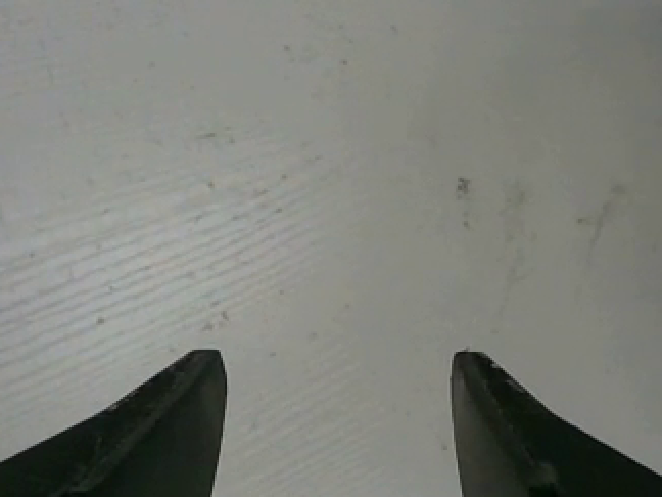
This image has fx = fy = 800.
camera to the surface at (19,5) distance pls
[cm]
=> 29.4 centimetres.
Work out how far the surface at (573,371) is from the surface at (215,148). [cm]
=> 18.6 centimetres.
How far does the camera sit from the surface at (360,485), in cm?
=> 29.4 centimetres.
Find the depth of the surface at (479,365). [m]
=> 0.132 metres.
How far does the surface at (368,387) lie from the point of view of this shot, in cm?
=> 30.8 centimetres.
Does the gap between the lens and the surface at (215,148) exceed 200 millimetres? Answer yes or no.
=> Yes.
